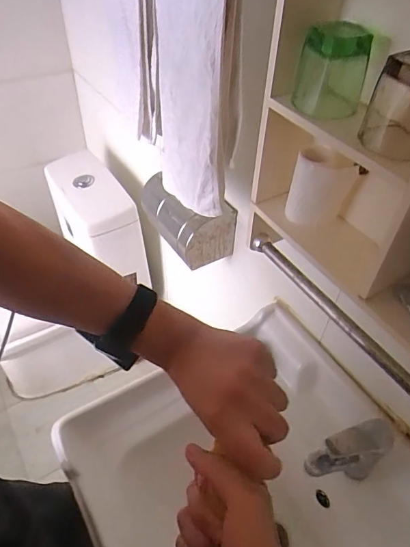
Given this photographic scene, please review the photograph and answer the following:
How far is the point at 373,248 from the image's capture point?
0.591 meters

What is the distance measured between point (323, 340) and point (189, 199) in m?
0.337

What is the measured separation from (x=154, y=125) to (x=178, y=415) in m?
0.516

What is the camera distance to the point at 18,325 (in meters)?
1.160

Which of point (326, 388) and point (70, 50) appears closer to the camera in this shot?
point (326, 388)

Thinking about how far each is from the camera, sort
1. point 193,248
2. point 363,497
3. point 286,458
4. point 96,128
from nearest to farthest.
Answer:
point 363,497, point 286,458, point 193,248, point 96,128

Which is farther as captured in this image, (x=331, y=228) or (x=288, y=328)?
(x=288, y=328)

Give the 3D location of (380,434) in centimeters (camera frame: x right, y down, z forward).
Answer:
(24.0, 22.0, 56.8)

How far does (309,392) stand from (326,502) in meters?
0.175

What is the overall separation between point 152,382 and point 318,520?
35.2cm

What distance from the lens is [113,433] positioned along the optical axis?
2.229ft

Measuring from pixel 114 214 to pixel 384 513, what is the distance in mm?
903

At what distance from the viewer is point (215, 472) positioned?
0.320 m

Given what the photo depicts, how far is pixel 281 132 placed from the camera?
0.507 meters

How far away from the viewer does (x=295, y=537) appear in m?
0.678

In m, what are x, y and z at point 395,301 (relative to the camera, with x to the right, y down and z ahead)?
(0.216, 0.032, 0.468)

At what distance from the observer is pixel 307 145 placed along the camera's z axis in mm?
512

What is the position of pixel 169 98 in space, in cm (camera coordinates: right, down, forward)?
(-5.7, -28.3, 67.5)

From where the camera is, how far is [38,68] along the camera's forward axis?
133.4cm

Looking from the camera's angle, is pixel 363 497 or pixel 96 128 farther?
pixel 96 128

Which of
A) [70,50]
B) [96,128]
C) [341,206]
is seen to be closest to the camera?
[341,206]

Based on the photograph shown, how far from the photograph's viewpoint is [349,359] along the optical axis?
0.707 meters

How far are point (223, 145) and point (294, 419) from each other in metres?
0.494
